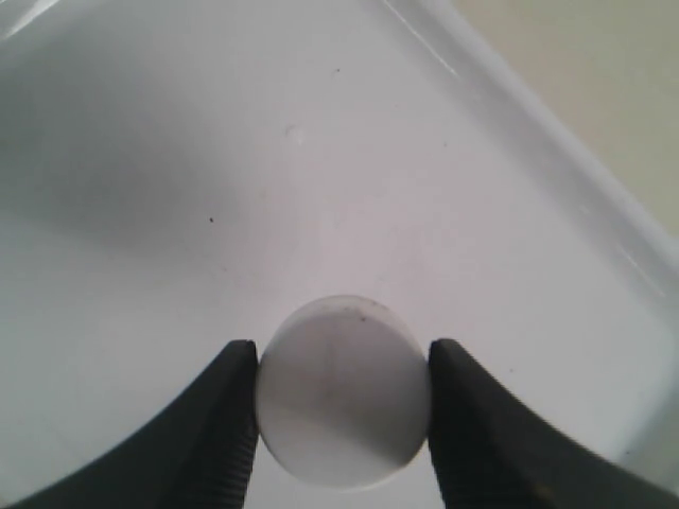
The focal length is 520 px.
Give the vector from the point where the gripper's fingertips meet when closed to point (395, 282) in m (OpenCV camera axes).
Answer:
(0.017, -0.018, 0.045)

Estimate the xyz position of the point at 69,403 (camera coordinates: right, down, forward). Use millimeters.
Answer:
(-76, 48, 149)

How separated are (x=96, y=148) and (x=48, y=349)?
60 mm

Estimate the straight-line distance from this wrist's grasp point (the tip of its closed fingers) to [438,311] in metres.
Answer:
0.055

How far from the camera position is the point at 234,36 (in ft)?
0.552

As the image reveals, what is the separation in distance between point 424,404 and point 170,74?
0.125 m

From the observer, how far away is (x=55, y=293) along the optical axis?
0.152 meters

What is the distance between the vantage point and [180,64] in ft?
0.541

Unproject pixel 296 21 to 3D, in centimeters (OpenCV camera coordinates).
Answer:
(-1.3, -6.9, 17.1)

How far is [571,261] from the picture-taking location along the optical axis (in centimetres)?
17.3

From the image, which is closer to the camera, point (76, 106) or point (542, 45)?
point (76, 106)

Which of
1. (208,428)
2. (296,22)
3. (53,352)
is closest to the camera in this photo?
(208,428)

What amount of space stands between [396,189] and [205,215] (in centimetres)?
6.1

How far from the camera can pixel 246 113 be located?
0.543ft

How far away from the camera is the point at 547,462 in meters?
0.068

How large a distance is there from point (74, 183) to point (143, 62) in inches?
1.69

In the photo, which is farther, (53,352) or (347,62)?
(347,62)

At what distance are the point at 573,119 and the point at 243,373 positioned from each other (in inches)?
5.69

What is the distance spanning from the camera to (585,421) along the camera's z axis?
6.60 inches

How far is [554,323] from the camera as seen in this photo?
6.69 inches

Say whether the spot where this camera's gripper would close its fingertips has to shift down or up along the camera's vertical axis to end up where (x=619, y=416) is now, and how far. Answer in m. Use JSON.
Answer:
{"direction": "down", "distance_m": 0.025}

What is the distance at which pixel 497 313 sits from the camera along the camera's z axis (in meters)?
0.168

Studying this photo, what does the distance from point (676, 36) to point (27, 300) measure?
0.767 feet

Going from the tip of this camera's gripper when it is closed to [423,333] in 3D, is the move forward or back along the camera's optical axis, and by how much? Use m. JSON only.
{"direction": "forward", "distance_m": 0.044}

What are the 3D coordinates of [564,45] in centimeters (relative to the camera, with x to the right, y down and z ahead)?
(7.9, -6.6, 18.5)

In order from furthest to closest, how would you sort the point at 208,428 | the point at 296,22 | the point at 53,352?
the point at 296,22 > the point at 53,352 > the point at 208,428

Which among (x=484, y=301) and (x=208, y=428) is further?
(x=484, y=301)
